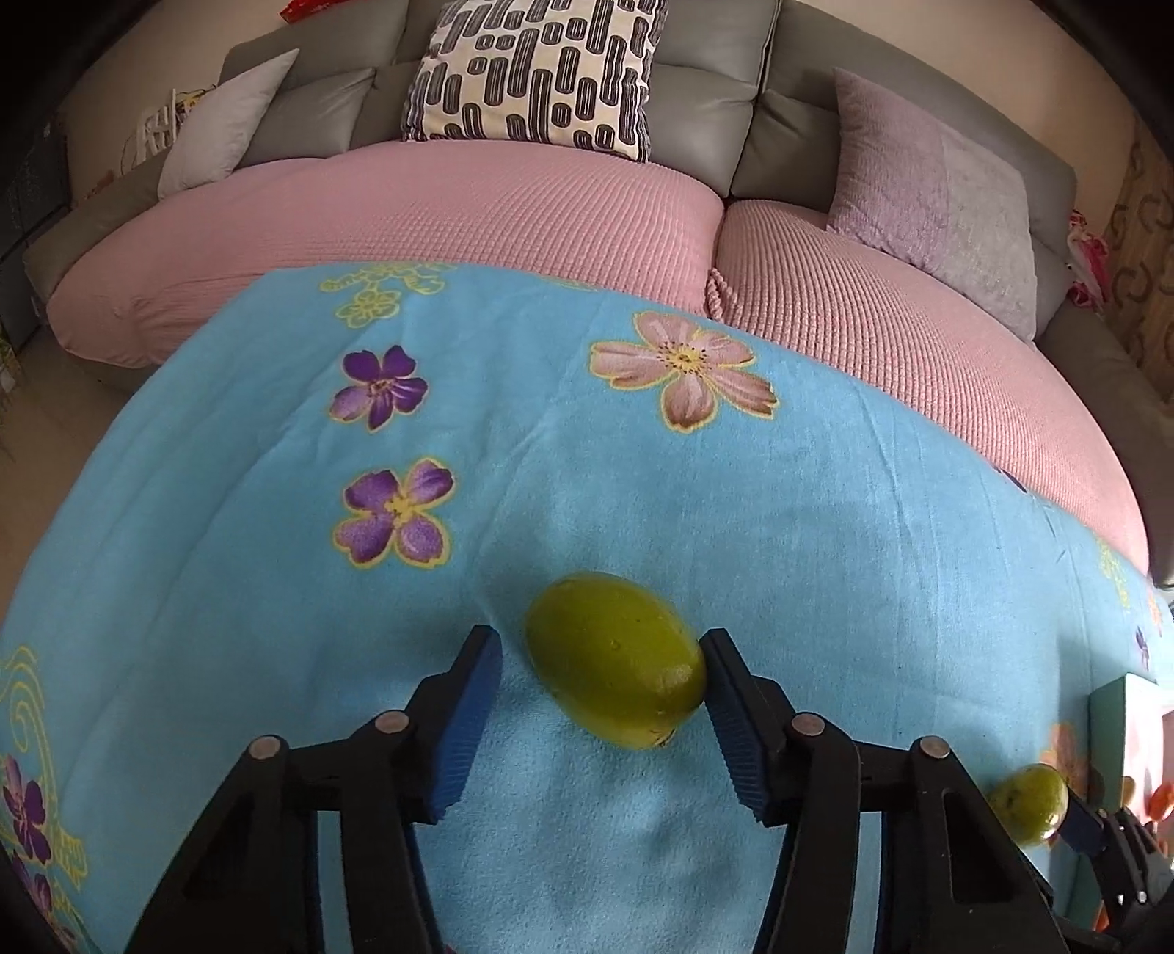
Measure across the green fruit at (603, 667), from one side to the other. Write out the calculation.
Physical size ≈ 3.7 cm
Edge pixels: (565, 712), (662, 600)
Apparent size = sqrt((662 - 565)^2 + (712 - 600)^2) = 148 px
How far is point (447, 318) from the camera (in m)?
0.19
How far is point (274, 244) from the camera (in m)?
0.29
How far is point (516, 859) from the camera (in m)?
0.09
